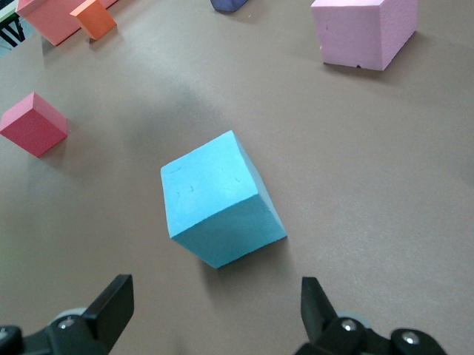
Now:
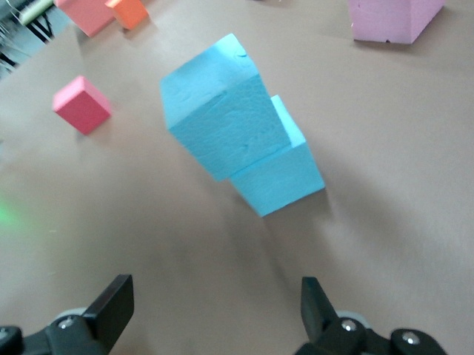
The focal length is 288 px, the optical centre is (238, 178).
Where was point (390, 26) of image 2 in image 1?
[360, 51]
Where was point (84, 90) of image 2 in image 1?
[34, 109]
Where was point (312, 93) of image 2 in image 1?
[279, 121]
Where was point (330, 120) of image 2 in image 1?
[296, 155]
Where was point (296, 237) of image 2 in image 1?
[254, 296]
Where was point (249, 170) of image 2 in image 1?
[194, 226]
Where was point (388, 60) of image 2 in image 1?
[359, 87]
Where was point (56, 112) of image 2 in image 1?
[3, 133]
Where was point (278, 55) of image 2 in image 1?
[244, 76]
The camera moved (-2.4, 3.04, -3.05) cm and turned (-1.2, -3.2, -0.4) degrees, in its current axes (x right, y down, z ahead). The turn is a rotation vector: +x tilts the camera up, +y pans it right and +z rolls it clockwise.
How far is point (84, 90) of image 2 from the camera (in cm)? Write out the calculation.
Same point in image 1: (34, 109)
Lens distortion: small
With the camera's turn undone = (34, 109) rotated by (1.2, 3.2, 0.4) degrees = (57, 104)
Disparity in x = 57 - 84 = -27 px
Pixels from centre = 57 - 238 = -181 px
Depth = (focal length * move right - pixels from centre * move ahead) / disparity = (288 * (-2.4) - (-181) * (-3.05)) / (-27) = (-691.2 - 552.05) / (-27) = -1243.25 / (-27) = 46.0 cm
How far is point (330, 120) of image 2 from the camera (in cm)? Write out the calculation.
Same point in image 1: (296, 155)
Lens distortion: small
With the camera's turn undone = (296, 155) rotated by (1.2, 3.2, 0.4) degrees = (313, 149)
Disparity in y = 149 - 120 = 29 px
Pixels from centre = 149 - 178 = -29 px
Depth = (focal length * move down - pixels from centre * move ahead) / disparity = (288 * 3.04 - (-29) * (-3.05)) / 29 = (875.52 - 88.45) / 29 = 787.07 / 29 = 27.1 cm
